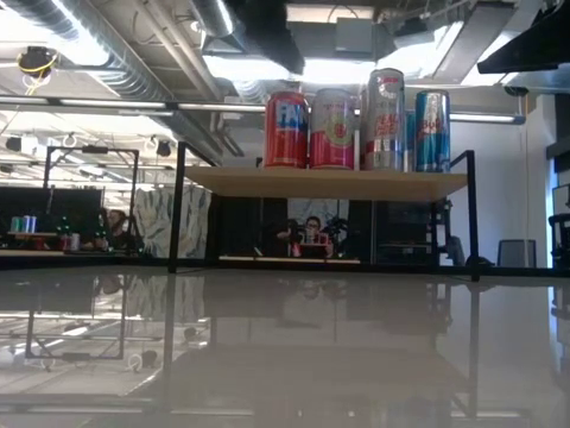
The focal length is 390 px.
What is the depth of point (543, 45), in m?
0.299
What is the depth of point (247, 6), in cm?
48.1
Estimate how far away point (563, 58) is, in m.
0.293
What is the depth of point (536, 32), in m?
0.298
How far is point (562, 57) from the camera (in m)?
0.293
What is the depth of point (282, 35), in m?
0.533
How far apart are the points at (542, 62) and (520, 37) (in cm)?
2.6
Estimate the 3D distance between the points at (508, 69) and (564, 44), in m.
0.092
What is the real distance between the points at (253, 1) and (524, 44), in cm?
33.1
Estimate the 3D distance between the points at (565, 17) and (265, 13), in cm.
35.7
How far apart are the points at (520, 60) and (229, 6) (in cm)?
42.2
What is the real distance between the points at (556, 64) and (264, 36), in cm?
35.5
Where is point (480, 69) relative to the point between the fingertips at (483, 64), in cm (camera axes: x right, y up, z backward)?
0.9, 0.8, -3.3
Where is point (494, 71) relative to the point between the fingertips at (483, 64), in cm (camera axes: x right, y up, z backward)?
2.2, 0.4, -3.0
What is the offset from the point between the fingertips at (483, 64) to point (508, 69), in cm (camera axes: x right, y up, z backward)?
3.5, 0.6, -2.7
